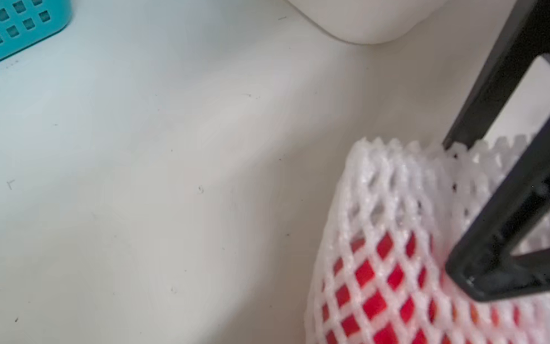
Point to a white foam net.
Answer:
(426, 326)

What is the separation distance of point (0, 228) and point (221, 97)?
5.55 inches

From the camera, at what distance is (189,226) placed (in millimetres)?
191

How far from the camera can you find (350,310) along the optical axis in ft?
0.453

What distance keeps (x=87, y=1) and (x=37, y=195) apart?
0.472 ft

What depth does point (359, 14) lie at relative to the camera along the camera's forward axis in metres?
0.235

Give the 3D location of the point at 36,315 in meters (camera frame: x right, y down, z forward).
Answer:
(-0.114, 0.064, 0.164)

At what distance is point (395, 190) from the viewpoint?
14.4cm

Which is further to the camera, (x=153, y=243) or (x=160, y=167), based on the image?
(x=160, y=167)

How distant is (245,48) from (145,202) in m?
0.119

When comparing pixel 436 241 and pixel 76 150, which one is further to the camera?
pixel 76 150

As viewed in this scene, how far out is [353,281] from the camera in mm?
139

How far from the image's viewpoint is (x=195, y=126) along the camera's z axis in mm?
220

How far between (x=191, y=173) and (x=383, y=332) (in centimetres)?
12.3

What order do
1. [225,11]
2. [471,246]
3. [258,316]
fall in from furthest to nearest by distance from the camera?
1. [225,11]
2. [258,316]
3. [471,246]

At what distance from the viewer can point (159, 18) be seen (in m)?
0.259

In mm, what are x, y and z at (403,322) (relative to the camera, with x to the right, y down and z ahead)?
(44, 49, 131)

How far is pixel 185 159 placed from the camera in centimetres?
20.9
